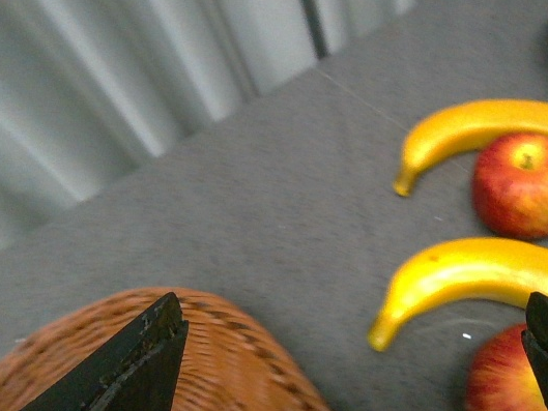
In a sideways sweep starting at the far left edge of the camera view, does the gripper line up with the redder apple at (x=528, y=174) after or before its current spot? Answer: After
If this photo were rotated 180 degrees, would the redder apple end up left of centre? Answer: Yes
